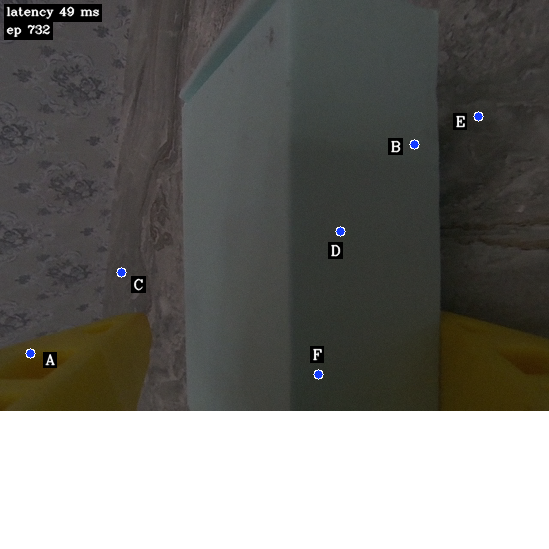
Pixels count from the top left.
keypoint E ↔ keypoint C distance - 14 inches
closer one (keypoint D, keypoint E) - Keypoint D
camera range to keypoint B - 3 inches
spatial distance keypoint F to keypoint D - 1 inch
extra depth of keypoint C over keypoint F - 12 inches
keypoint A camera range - 3 inches
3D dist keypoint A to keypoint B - 4 inches
